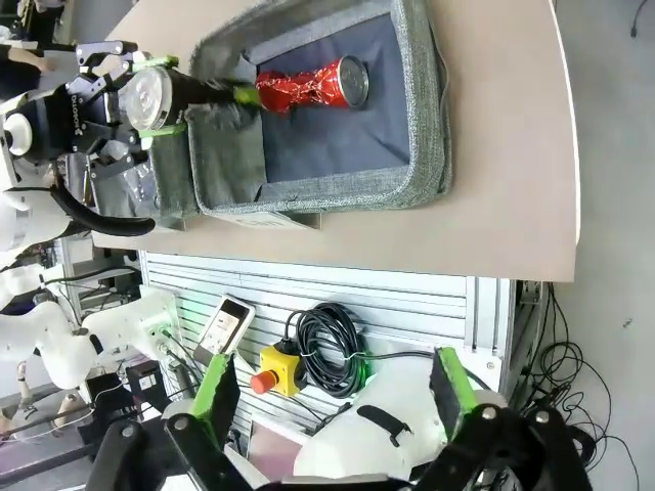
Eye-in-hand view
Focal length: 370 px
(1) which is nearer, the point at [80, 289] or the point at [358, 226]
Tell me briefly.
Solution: The point at [358, 226] is nearer the lens.
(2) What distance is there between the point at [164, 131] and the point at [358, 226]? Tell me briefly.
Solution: The distance is about 22.2 centimetres.
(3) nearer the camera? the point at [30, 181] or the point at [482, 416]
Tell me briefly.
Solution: The point at [482, 416] is in front.
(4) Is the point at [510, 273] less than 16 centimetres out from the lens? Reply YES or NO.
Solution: NO
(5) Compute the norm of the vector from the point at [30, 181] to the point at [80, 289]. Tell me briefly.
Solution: My estimate is 216.0 centimetres.
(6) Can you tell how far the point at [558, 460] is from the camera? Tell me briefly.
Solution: The depth is 7.1 centimetres.
